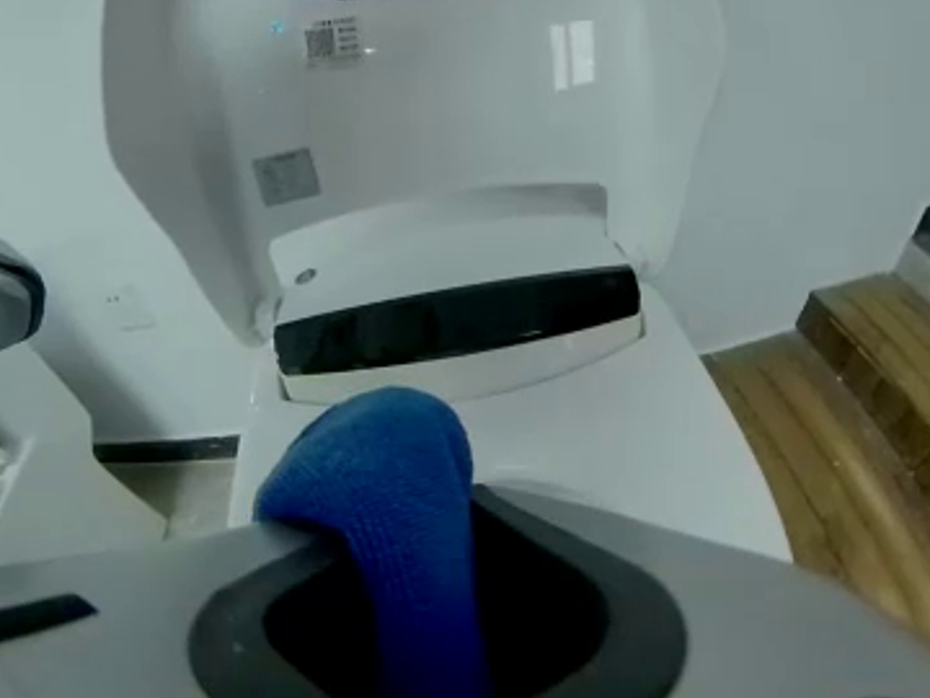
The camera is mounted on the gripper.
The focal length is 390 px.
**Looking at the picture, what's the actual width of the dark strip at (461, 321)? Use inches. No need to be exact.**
2 inches, roughly.

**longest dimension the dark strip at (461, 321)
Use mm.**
It measures roughly 297 millimetres.

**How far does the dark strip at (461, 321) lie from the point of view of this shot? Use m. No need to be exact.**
I'd say 0.29 metres.

